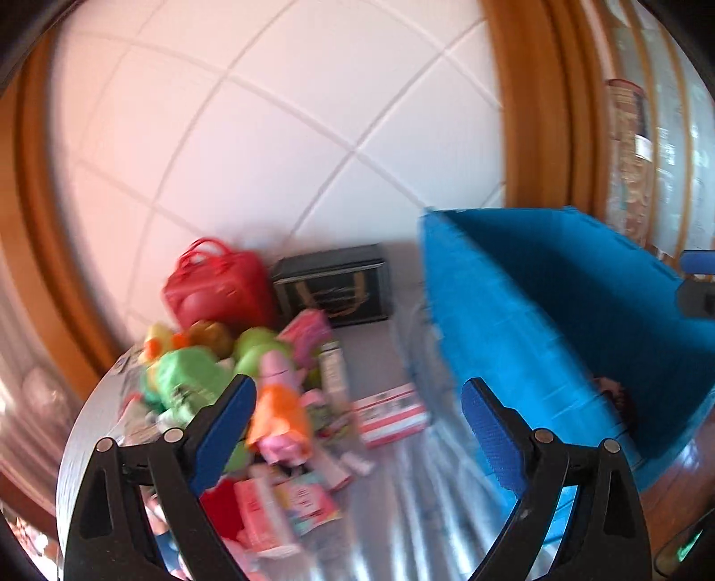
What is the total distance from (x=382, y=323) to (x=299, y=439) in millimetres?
457

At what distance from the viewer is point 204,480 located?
2.37 inches

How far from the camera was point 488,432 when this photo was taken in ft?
0.27

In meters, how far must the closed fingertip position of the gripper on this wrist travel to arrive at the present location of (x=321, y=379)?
0.48

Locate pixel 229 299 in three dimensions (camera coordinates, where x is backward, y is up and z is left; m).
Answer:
(-0.639, 0.008, 0.317)

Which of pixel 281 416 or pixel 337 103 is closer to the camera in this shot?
pixel 281 416

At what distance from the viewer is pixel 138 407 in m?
0.46

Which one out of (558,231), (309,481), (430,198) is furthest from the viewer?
(430,198)

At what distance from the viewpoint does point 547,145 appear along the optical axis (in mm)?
575

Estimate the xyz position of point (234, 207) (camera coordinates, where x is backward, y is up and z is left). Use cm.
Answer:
(-70.3, 27.4, 34.9)

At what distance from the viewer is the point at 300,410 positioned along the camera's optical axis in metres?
0.44

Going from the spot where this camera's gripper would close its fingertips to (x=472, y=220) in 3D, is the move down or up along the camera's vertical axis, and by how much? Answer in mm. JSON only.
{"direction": "up", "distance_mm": 220}

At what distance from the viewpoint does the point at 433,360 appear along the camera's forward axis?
622mm

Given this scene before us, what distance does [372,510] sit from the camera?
1.190 ft

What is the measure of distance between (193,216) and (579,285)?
109.3cm

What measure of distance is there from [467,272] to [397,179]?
477 millimetres

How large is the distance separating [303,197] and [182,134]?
1.402 ft

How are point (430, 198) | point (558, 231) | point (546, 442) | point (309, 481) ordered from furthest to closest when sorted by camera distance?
1. point (430, 198)
2. point (558, 231)
3. point (309, 481)
4. point (546, 442)

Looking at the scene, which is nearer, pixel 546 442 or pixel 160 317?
pixel 546 442

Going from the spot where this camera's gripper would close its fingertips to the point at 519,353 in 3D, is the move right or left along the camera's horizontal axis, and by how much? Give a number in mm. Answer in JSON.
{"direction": "right", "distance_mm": 176}

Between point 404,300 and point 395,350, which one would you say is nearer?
point 395,350

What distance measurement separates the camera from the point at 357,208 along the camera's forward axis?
30.06 inches

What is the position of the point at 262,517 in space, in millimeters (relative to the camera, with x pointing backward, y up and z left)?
(-297, -319, 139)

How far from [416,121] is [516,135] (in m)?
0.31

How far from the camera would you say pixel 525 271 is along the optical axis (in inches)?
25.03

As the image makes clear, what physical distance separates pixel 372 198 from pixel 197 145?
0.55 meters

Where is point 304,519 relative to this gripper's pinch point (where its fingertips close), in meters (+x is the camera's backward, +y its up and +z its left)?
(-0.199, -0.310, 0.081)
